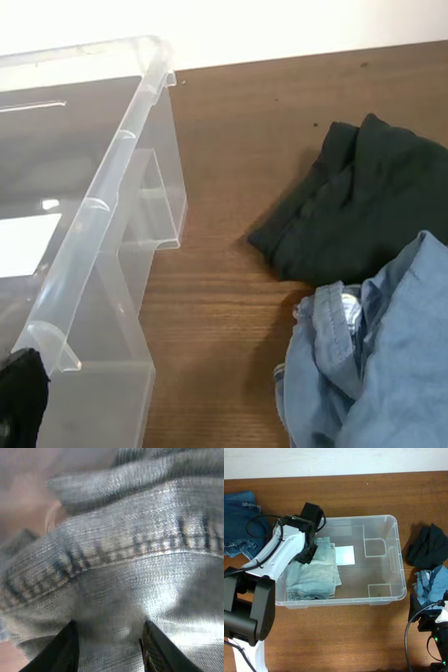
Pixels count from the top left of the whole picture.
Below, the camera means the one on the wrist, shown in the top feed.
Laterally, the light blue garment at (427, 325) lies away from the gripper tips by nine centimetres to the right.
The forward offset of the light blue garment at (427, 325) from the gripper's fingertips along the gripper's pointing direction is eight centimetres.
